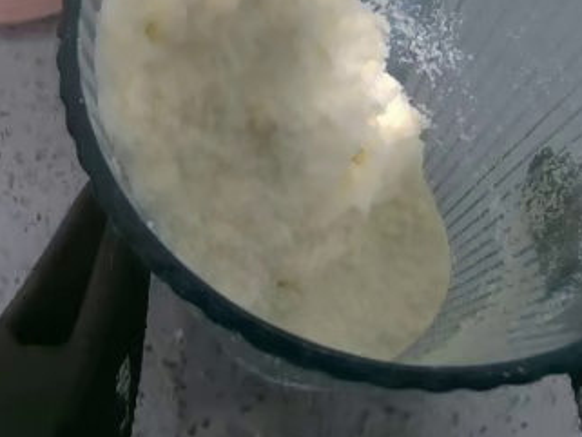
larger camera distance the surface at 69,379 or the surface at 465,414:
surface at 465,414
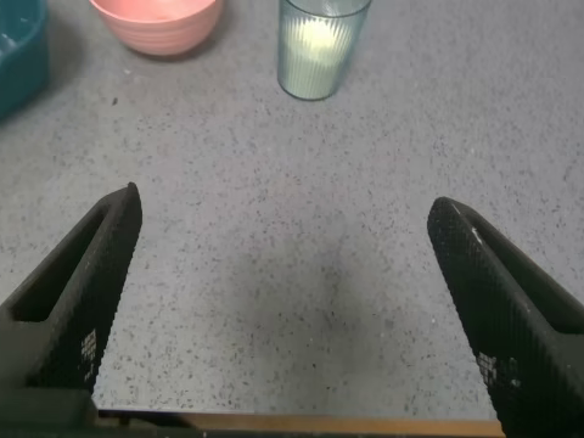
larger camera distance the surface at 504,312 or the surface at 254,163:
surface at 254,163
